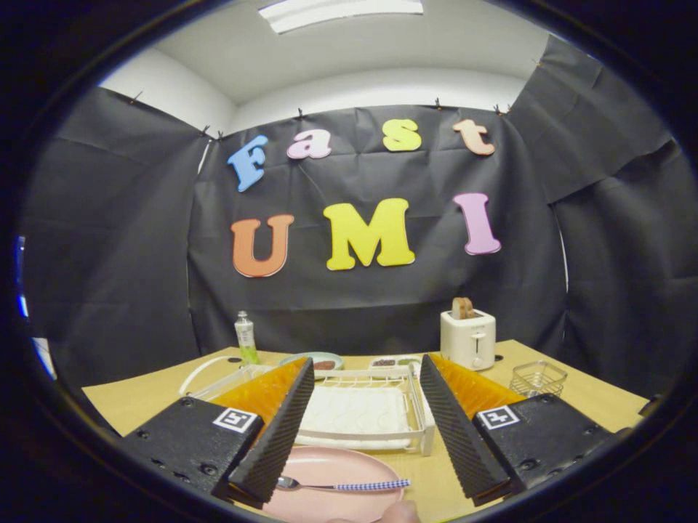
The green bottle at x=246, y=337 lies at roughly 0.636m from the camera.
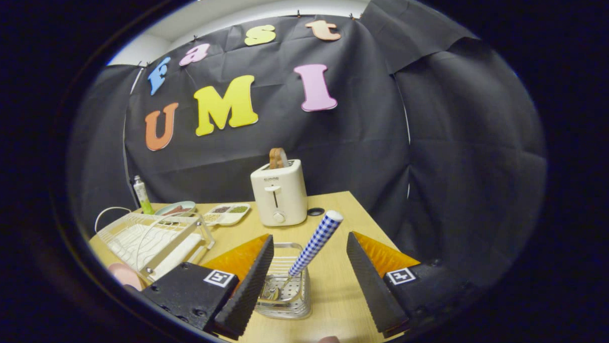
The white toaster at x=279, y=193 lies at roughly 0.377m from the camera.
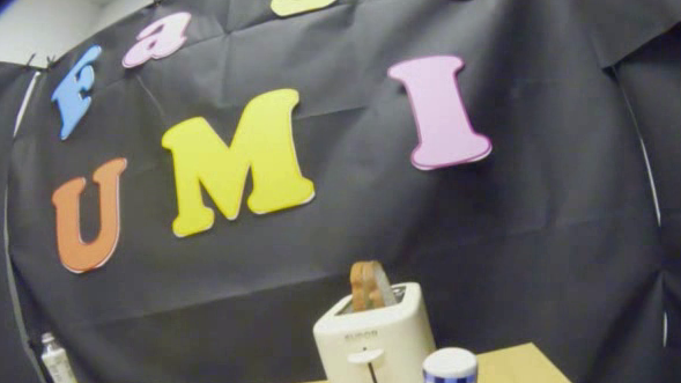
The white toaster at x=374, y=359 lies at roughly 0.338m from the camera.
